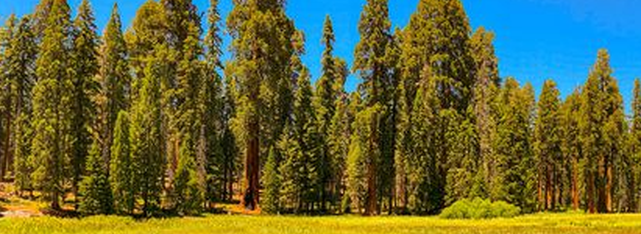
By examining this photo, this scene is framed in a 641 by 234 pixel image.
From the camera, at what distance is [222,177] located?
63.2m

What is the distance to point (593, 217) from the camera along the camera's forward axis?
40.3m

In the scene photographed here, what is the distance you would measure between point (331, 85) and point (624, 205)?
41.1 meters

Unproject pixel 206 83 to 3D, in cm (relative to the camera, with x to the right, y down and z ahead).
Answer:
(-834, -252, 5258)

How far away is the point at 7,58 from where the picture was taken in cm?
6658

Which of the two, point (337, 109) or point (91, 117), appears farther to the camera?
point (337, 109)

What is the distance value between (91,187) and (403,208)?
25.2 meters

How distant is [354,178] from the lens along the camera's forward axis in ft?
168

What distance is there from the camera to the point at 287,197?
181 feet

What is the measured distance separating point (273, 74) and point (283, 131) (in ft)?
27.9

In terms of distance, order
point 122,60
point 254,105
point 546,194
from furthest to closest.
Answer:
point 546,194, point 122,60, point 254,105

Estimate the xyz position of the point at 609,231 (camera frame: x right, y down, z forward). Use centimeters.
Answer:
(1444, 570, 2878)

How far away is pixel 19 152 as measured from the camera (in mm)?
63649

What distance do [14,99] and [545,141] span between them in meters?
54.6

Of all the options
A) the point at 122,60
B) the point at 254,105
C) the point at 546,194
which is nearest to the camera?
the point at 254,105

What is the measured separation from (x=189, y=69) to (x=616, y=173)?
50.2m

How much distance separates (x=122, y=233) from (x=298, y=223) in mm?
10704

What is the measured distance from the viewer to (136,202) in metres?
47.7

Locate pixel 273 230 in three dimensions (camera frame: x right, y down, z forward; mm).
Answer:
(-1956, 5305, 30007)

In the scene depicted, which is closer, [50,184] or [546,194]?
[50,184]

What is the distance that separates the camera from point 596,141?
62.9 metres

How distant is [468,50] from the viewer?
55.3 meters
